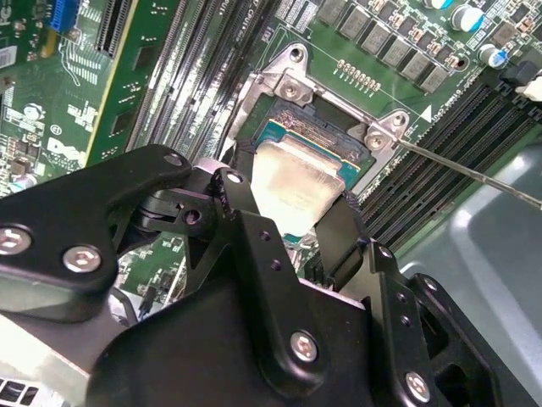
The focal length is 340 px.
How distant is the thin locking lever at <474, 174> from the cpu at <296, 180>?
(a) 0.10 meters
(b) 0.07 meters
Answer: (b)
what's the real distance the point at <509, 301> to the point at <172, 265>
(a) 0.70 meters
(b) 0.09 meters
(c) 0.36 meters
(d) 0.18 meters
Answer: (d)
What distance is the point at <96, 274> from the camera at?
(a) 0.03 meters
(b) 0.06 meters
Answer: (b)
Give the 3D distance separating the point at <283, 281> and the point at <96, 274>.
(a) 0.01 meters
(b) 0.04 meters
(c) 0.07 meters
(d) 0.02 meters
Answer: (b)
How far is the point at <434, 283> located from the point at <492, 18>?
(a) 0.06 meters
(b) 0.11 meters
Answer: (b)
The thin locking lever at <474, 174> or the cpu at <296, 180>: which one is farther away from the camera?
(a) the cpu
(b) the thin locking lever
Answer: (a)
